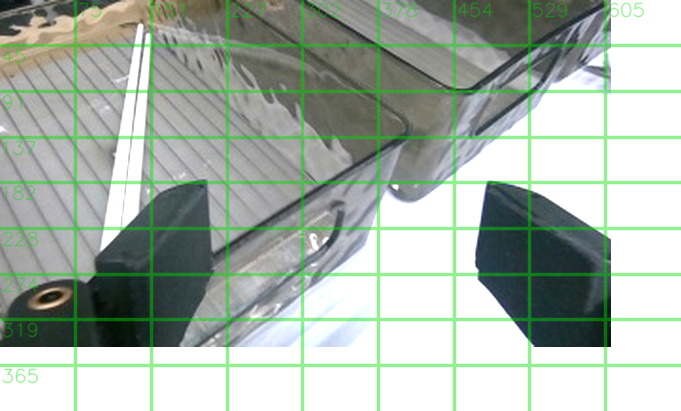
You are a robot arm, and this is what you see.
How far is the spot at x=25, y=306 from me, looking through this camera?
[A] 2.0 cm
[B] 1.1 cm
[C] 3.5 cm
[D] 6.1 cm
D
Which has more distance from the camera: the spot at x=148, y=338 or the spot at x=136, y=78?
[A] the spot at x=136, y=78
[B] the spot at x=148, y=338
A
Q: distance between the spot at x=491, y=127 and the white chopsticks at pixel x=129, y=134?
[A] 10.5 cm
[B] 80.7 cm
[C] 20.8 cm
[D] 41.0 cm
C
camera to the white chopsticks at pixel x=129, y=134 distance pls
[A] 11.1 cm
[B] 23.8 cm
B
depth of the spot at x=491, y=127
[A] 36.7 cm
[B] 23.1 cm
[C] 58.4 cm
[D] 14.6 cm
B
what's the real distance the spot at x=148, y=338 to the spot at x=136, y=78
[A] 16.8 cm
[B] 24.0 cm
B
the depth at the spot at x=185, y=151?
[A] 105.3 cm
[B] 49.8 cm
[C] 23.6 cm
C
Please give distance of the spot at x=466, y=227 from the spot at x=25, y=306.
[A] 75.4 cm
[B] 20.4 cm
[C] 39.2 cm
B
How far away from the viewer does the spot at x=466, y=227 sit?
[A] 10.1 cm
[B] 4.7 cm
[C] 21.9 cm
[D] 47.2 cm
C
